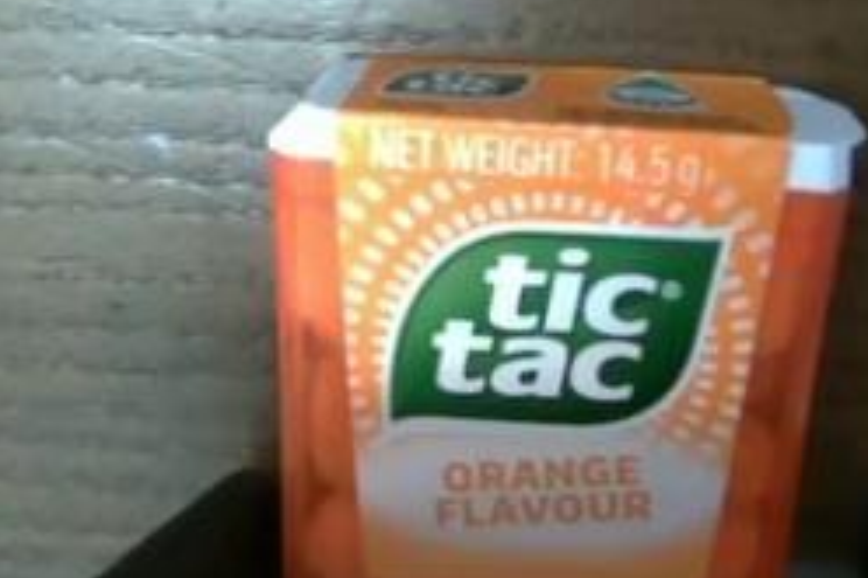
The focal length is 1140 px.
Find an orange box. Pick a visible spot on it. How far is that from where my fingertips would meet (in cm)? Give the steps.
Where the fingertips would meet: pixel (555, 549), depth: about 9.6 cm
Orange box: pixel (558, 225), depth: about 6.8 cm
Ahead = object depth - fingertip depth = 6.8 - 9.6 = -2.8 cm
Right of the fingertips: about 0.0 cm
Down from the fingertips: about -3.0 cm
Total distance = sqrt(ahead^2 + right^2 + down^2) = sqrt((-2.8)^2 + 0.0^2 + (-3.0)^2) = 4.1 cm
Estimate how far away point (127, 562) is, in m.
0.08
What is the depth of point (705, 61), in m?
0.08
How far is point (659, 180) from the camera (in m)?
0.07
